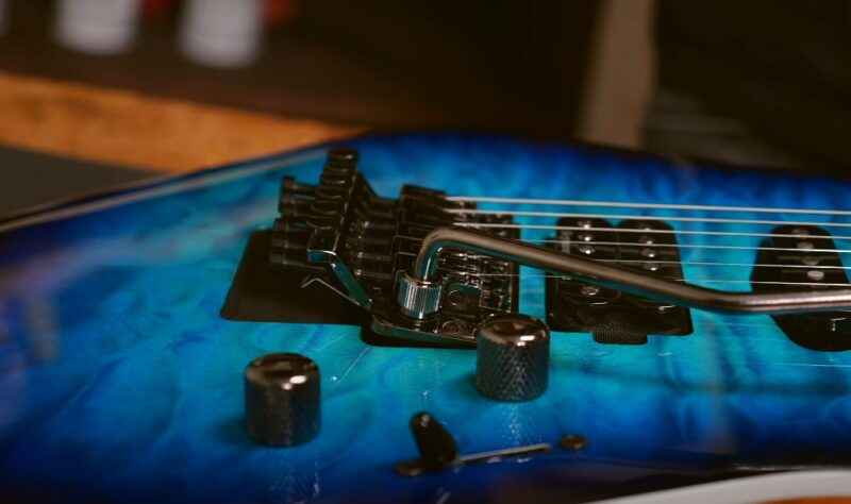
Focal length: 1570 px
Give me the range from the camera to the tremolo bridge baseplate.
Answer: roughly 446mm
180mm: is the black pickup cover located at (611, 302) farther than that from the camera?
Answer: yep
What distance is the knob top located at (282, 399) from the camera at?
Answer: roughly 369mm
I want to know how far the surface at (390, 397) is from the camera.
Answer: roughly 394mm
